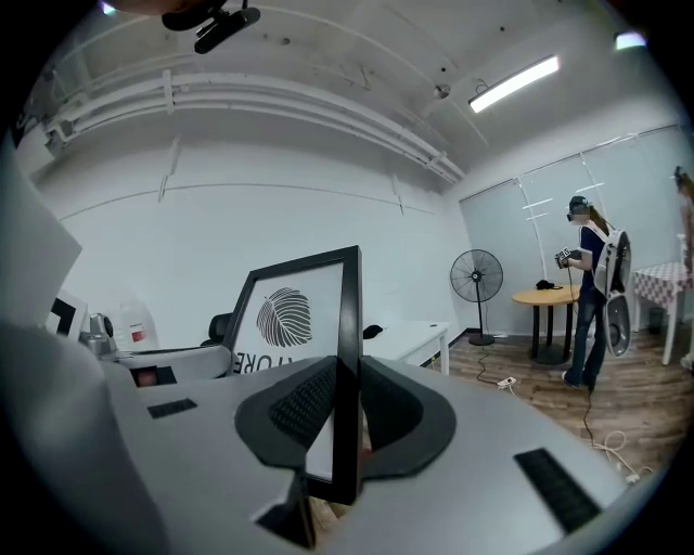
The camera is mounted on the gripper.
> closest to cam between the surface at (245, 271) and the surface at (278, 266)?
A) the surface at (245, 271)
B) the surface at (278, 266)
B
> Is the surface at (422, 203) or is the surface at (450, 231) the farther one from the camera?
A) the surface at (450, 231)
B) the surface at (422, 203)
A
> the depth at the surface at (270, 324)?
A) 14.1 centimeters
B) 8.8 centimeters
A
